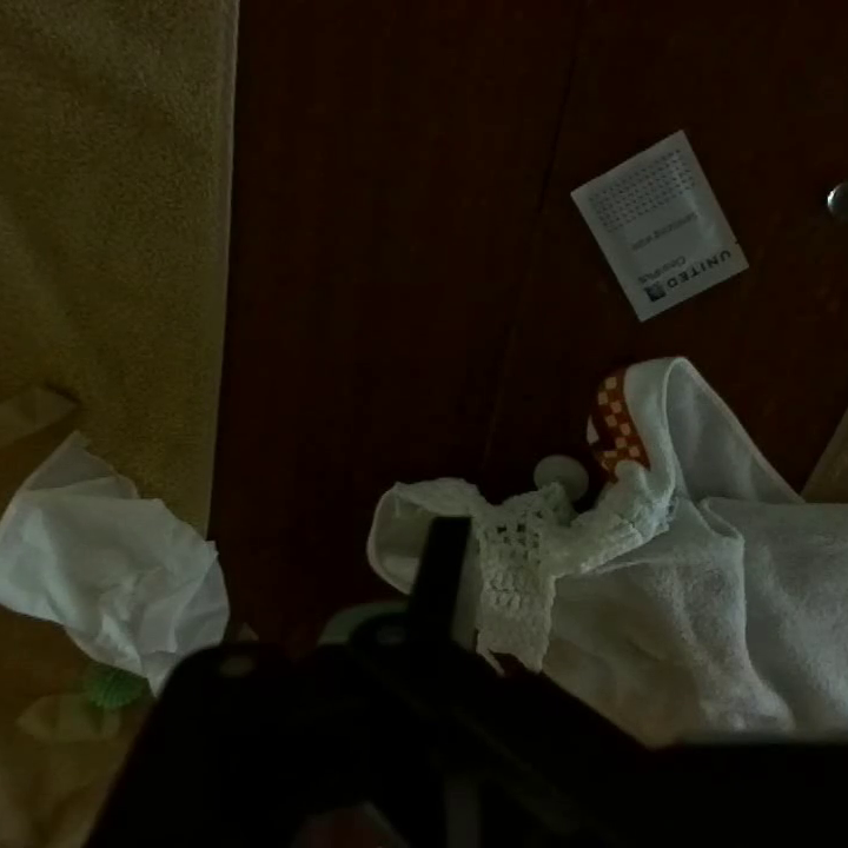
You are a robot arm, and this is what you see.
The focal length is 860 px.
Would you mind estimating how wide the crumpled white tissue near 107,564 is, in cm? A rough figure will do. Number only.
15

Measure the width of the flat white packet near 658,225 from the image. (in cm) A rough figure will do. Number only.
6

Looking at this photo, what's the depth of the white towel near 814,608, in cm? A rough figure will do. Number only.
53

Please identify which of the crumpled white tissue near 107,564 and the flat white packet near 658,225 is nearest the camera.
flat white packet

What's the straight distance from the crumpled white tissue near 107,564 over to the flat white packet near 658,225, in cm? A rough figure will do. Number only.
38

